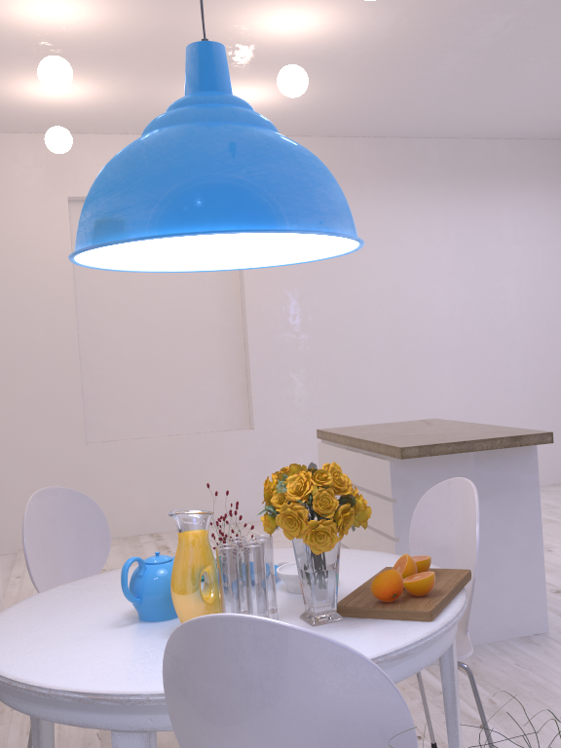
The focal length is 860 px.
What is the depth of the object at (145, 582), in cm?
198.9
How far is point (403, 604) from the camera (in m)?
2.00
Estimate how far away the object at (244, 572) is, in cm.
185.8
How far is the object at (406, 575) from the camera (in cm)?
198.9
